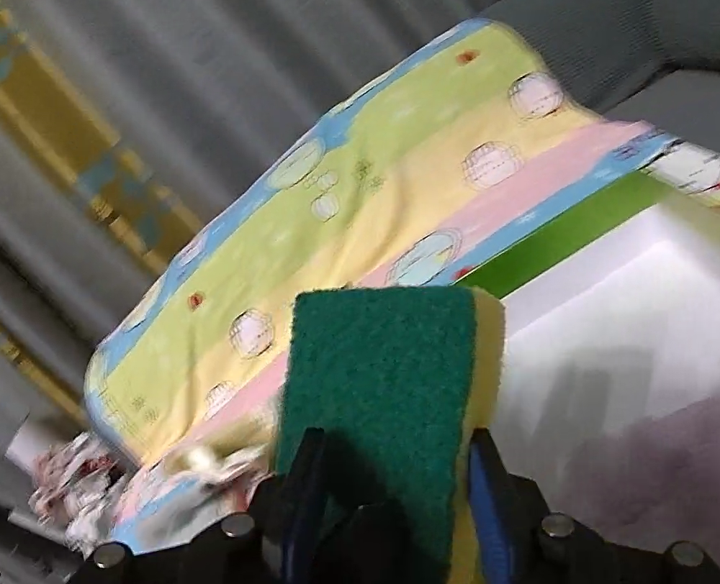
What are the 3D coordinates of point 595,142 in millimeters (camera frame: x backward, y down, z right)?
(-473, -193, 286)

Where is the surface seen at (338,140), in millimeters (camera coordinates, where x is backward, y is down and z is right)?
(-655, -234, -36)

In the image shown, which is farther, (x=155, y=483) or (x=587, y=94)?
(x=155, y=483)

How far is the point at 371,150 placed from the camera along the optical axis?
2.027 ft

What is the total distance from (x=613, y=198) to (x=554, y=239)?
2.18 inches

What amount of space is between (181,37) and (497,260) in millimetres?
993

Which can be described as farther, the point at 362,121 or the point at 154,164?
the point at 154,164

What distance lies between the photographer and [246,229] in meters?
0.673

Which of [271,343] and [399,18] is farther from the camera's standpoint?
[399,18]

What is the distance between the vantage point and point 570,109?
54.4 centimetres

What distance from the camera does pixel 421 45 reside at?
990 millimetres

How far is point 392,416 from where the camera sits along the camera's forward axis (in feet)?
0.355

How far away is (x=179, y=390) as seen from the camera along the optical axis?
28.12 inches

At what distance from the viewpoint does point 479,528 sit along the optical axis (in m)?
0.082

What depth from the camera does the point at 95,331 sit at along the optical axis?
3.686ft

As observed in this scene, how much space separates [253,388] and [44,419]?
1074mm

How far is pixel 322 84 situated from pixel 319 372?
3.361 feet
